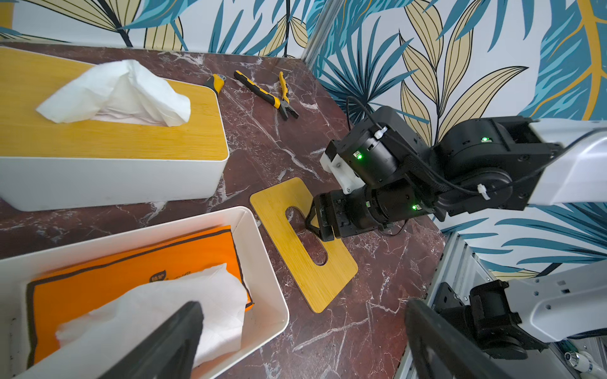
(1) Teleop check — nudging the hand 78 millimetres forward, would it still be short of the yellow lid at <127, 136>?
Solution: Yes
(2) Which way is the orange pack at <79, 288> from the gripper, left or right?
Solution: Left
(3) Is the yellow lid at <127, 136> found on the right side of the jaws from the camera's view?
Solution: No
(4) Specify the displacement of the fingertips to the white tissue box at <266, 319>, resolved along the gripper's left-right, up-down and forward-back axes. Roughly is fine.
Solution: 40 millimetres left, 137 millimetres down, 86 millimetres forward
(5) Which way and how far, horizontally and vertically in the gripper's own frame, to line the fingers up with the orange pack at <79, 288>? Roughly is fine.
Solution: 175 millimetres left, 52 millimetres down
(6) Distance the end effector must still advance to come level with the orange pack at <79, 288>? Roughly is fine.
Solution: 52 millimetres
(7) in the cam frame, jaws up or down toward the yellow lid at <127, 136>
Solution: Up
